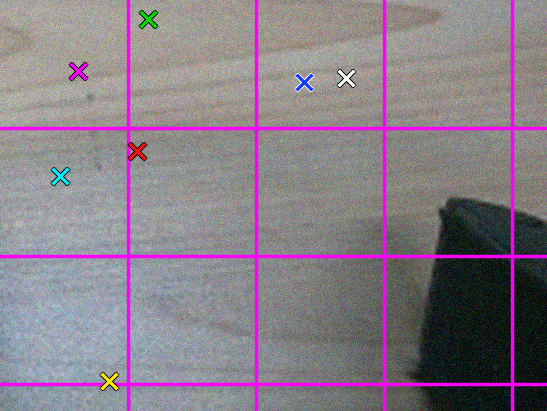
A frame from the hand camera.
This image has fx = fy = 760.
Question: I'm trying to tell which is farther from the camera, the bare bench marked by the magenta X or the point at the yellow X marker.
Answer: Farther: the bare bench marked by the magenta X

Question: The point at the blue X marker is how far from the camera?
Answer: 13.2 centimetres.

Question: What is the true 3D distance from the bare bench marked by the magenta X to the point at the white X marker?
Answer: 4.5 centimetres or so.

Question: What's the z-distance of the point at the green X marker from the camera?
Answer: The point at the green X marker sits about 13.3 centimetres away.

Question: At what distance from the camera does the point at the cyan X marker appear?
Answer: The depth is 11.5 centimetres.

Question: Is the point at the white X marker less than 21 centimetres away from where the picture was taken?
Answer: Yes.

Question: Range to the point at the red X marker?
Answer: The point at the red X marker sits about 11.9 centimetres away.

